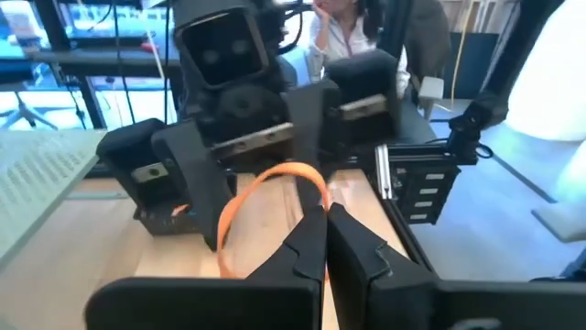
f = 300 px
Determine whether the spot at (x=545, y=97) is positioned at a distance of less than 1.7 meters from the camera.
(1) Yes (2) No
2
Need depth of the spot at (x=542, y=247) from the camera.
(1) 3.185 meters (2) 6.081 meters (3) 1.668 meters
3
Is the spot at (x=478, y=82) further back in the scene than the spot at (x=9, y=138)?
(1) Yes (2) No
1
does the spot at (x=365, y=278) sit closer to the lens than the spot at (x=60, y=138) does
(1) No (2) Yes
2
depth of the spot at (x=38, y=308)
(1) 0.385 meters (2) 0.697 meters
1
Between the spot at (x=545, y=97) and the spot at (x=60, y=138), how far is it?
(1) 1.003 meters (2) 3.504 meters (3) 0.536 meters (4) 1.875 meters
2
